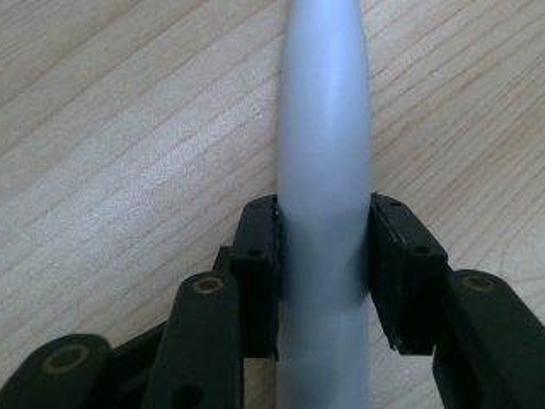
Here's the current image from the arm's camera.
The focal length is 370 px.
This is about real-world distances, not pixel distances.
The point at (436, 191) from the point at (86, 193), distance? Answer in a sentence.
They're about 4.2 in apart.

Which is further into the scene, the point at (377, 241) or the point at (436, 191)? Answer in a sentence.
The farther one is the point at (436, 191).

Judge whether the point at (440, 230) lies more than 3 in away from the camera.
Yes

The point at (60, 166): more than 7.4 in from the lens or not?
No

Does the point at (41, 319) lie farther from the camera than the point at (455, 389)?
Yes

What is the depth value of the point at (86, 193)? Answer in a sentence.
The camera is 4.3 in from the point at (86, 193).

